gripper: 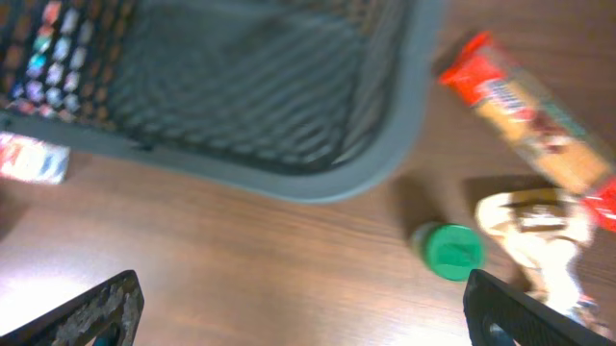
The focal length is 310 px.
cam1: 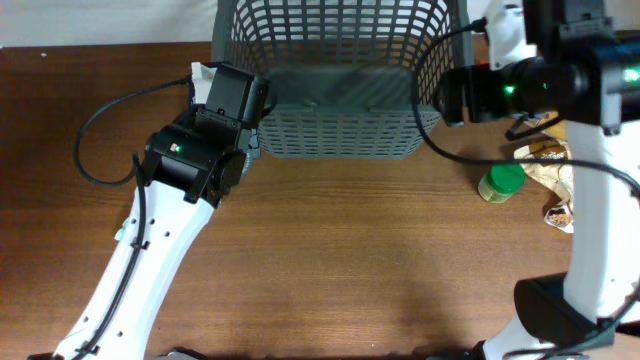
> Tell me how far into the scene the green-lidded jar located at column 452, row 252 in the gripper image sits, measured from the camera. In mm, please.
Roughly 361 mm.
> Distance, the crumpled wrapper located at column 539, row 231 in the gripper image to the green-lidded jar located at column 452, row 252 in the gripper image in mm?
Roughly 142 mm.
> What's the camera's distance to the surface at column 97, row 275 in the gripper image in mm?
Roughly 477 mm.
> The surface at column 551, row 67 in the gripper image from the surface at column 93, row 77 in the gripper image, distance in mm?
Roughly 660 mm.
